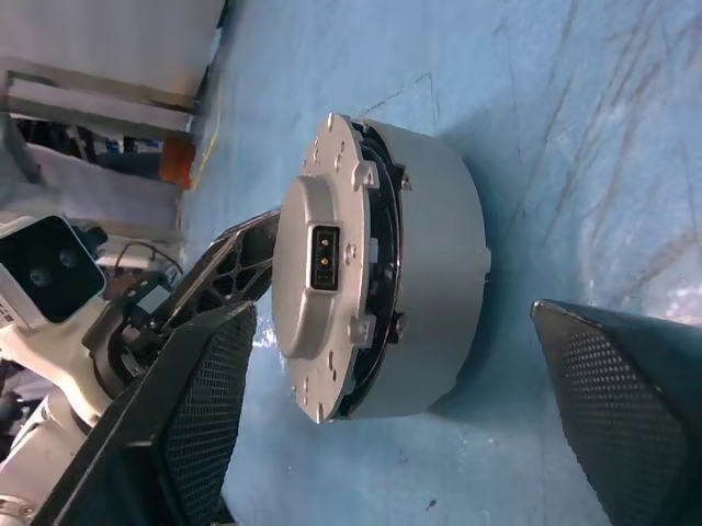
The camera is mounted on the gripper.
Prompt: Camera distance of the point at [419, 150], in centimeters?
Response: 12.3cm

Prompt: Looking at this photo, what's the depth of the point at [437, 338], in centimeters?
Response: 11.6cm

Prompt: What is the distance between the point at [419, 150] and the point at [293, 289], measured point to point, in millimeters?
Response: 54mm

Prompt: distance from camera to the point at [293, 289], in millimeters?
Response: 126mm

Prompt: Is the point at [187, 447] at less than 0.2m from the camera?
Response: yep

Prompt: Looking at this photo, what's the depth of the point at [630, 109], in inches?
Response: 4.1in

